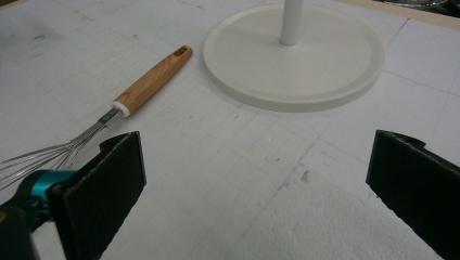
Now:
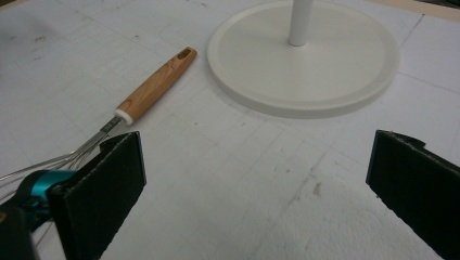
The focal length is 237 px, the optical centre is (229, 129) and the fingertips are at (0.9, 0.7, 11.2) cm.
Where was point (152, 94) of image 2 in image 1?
[149, 88]
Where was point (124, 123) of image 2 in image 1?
[121, 115]
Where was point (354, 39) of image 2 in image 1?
[342, 39]
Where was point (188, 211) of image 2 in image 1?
[181, 197]
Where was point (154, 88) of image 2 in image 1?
[151, 82]
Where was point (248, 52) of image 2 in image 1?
[242, 50]
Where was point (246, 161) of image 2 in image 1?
[238, 151]
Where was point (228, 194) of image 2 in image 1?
[220, 181]
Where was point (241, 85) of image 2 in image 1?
[234, 80]
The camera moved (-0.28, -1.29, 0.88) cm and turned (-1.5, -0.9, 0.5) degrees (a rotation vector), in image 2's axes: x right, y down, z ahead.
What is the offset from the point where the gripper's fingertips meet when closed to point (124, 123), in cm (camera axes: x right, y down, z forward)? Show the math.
In image 1: (121, 115)
Lens distortion: small
With the camera's turn undone = (121, 115) rotated by (1.5, 0.9, -0.5) degrees = (125, 110)
Shift in y = 110 - 123 = -13 px
Pixels from centre = 110 - 129 = -19 px
Depth = (focal length * move down - pixels from centre * move ahead) / shift = (237 * (-1.29) - (-19) * 0.88) / (-13) = (-305.73 - (-16.72)) / (-13) = -289.01 / (-13) = 22.2 cm
Right of the camera = (x - centre x) * depth / focal length = (124 - 229) * 22.2 / 237 = -9.8 cm
Down from the camera = (y - centre y) * depth / focal length = (123 - 129) * 22.2 / 237 = -0.6 cm
From the fingertips = (right, down, depth) - fingertips = (-9.8, -0.6, 22.2) - (0.9, 0.7, 11.2) = (-10.7, -1.3, 11.0) cm
If I closed now, would that point be between the fingertips? no
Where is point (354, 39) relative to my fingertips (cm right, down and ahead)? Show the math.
In image 1: (342, 39)
Lens distortion: small
With the camera's turn undone = (342, 39) rotated by (1.5, 0.9, -0.5) degrees = (347, 30)
Shift in y = 30 - 39 = -9 px, too small to triangulate
Estimated depth: about 25.4 cm
Right of the camera: about 13.5 cm
Down from the camera: about -9.8 cm
From the fingertips = (right, down, depth) - fingertips = (13.5, -9.8, 25.4) - (0.9, 0.7, 11.2) = (12.6, -10.5, 14.2) cm
If I closed now, would that point be between the fingertips? no
